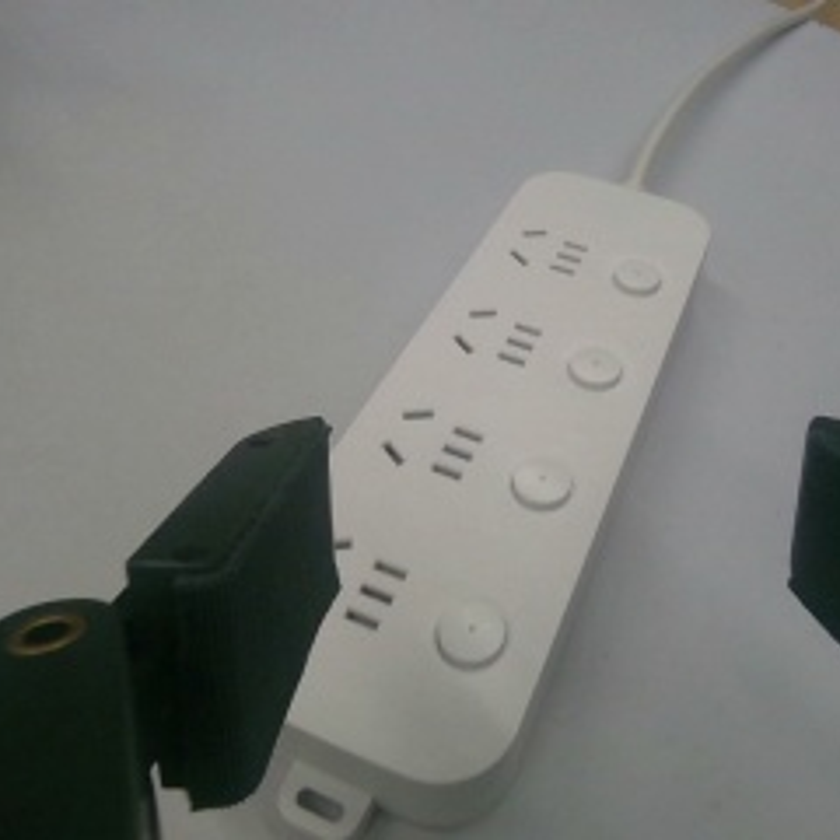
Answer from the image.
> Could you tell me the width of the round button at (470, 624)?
around 1.4 centimetres
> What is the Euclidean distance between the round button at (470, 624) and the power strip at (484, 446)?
around 4.8 centimetres
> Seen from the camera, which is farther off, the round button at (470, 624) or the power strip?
the power strip
